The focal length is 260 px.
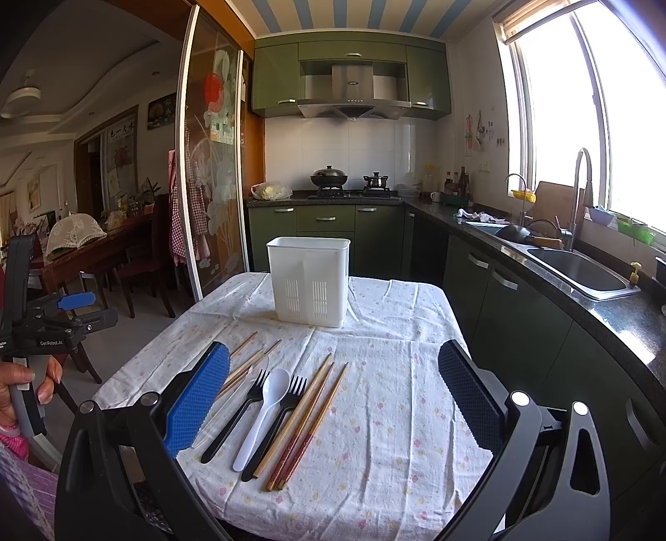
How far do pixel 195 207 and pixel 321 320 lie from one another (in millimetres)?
1159

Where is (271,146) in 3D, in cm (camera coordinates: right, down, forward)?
(-59.4, -127.7, 228.0)

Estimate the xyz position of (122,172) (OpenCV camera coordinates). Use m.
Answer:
(-2.801, -1.374, 2.388)

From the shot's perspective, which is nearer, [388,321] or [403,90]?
[388,321]

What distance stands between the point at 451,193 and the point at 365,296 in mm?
1644

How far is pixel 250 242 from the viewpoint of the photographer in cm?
212.7

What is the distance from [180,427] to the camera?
0.211ft

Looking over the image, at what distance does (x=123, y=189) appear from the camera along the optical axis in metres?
2.477

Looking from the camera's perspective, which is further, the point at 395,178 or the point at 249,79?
the point at 395,178

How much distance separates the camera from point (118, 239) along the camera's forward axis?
59.43 inches

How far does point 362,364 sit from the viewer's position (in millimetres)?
385

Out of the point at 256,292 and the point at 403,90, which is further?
the point at 403,90

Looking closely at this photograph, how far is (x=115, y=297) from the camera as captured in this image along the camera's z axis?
6.733 feet

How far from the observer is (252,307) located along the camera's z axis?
55.1cm

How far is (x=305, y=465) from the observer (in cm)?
22.1

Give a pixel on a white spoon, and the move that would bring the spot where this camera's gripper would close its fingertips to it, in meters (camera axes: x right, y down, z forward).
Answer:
[262,414], offset (-0.087, 0.139, 0.151)

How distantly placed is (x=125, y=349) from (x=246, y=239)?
1.338 meters

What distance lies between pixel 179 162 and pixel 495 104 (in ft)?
6.494

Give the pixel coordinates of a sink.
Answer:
(583, 271)
